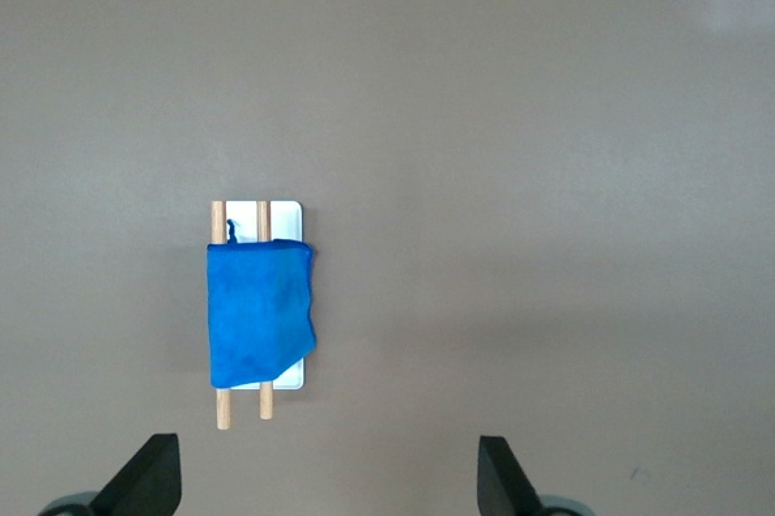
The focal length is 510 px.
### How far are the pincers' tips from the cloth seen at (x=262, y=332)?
About 0.387 m

